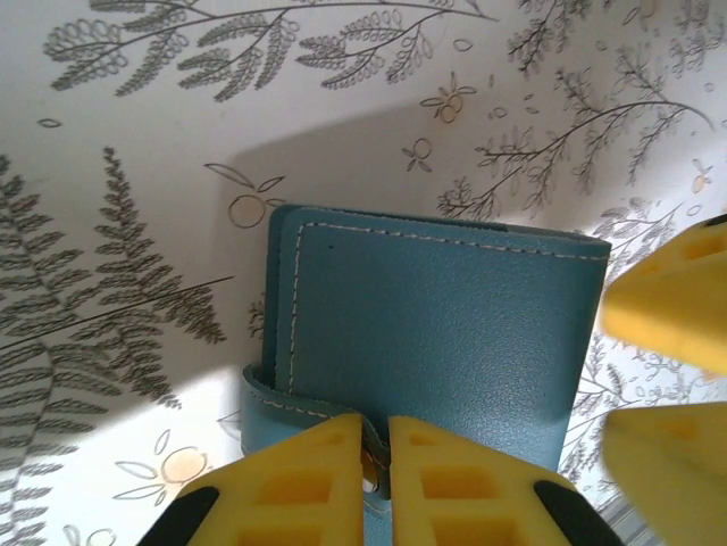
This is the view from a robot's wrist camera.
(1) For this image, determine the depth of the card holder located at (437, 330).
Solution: About 8.9 centimeters.
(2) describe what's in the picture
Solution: A wrist camera view shows yellow gripper fingers over a stitched leather-look wallet lying on a surface printed with ferns and flowers.
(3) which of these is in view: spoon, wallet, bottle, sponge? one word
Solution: Wallet
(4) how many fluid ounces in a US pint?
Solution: 16 US fluid ounces
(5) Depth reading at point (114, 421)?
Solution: About 10.2 centimeters.
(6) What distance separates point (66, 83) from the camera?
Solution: About 8.2 centimeters.
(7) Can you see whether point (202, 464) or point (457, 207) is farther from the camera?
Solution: Point (457, 207).
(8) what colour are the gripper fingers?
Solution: The gripper fingers are yellow.
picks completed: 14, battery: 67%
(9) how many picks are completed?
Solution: 14 picks
